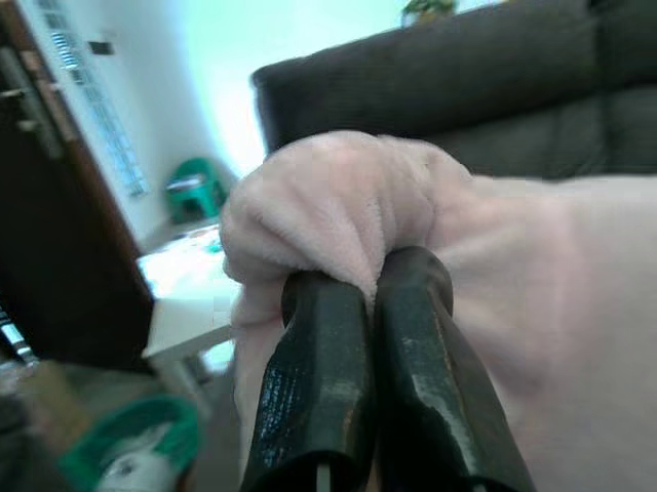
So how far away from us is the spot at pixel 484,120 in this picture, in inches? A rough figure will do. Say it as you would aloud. thirty-three inches
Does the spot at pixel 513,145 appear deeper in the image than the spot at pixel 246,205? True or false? true
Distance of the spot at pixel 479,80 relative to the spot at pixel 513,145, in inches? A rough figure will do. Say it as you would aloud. six inches
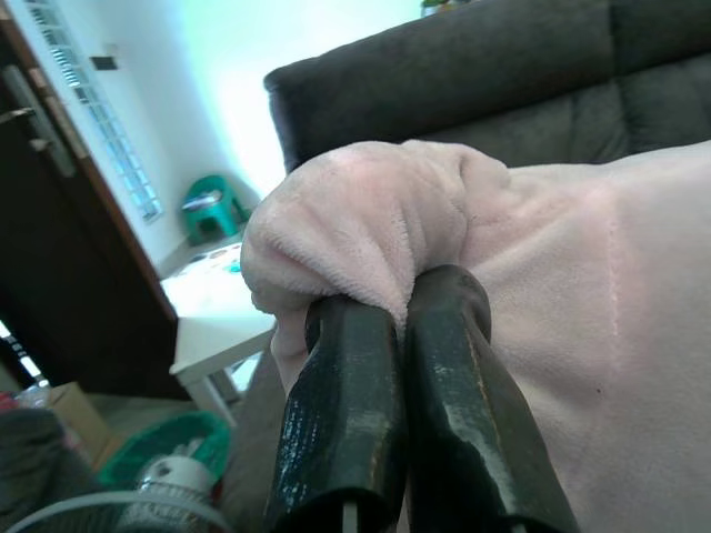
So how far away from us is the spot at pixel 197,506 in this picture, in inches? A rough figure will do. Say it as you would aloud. twenty inches
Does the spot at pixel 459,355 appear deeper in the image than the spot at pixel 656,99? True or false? false
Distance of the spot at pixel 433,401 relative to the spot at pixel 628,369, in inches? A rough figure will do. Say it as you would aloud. two inches
